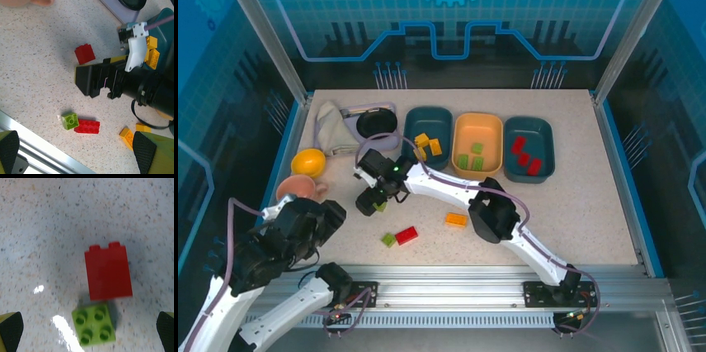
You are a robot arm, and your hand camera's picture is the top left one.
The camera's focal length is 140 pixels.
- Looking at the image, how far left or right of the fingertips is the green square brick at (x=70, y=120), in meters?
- 0.014 meters left.
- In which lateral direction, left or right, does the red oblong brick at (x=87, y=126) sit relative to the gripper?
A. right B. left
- A
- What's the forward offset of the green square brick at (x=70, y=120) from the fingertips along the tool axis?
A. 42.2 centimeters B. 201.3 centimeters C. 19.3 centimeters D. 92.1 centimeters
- C
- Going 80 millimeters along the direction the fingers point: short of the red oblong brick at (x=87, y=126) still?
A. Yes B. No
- A
